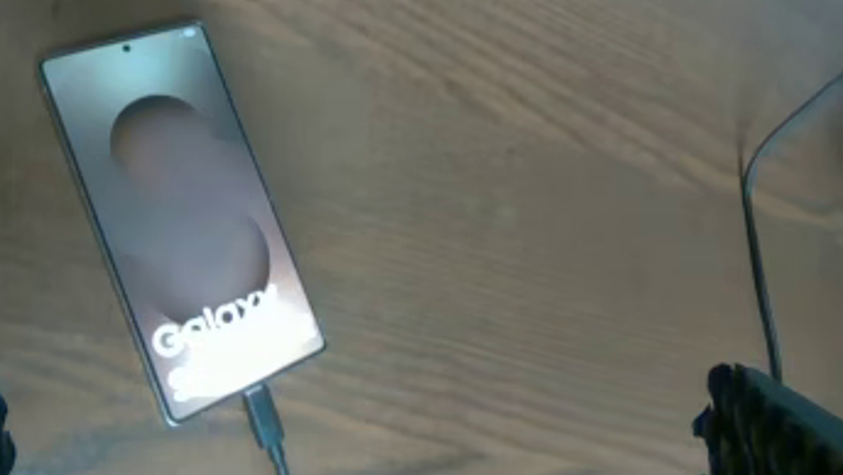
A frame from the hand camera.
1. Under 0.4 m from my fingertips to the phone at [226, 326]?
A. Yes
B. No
A
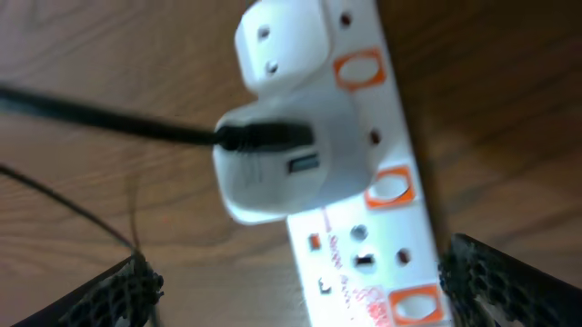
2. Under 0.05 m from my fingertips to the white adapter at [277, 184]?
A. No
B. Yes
B
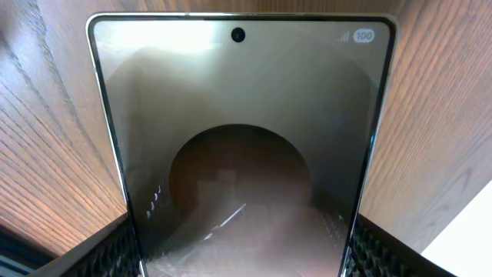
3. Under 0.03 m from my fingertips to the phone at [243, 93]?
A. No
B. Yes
A
